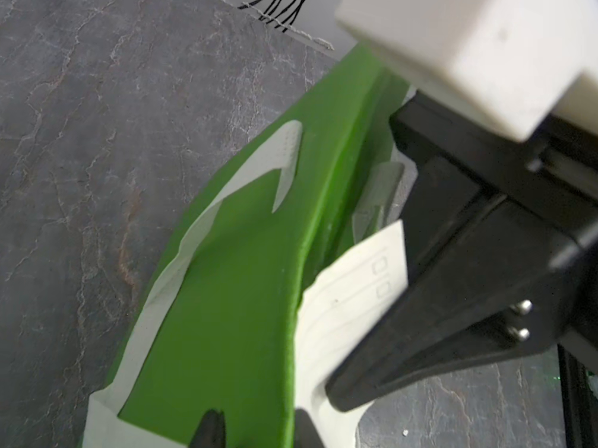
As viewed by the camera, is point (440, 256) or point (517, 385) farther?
point (517, 385)

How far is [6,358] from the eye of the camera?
0.249m

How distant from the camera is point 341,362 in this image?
0.131m

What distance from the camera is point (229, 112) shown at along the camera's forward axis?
0.406 metres

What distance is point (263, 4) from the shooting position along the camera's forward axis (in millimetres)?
528

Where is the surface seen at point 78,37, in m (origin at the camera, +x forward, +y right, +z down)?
(0.371, -0.223, -0.177)

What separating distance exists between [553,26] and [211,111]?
0.370 m

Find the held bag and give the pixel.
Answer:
[230,328]

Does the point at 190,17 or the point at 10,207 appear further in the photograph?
the point at 190,17

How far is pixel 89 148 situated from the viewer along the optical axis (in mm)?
330

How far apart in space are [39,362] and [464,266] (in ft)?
0.894

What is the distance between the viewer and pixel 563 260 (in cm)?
10.6

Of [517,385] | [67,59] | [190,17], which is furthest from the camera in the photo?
[190,17]

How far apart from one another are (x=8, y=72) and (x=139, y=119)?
0.121 metres

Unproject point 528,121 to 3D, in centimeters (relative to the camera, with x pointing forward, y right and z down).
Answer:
(7.0, 3.7, -1.6)

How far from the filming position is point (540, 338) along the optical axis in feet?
0.462

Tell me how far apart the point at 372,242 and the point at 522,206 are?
0.041 m

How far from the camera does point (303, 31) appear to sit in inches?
21.51
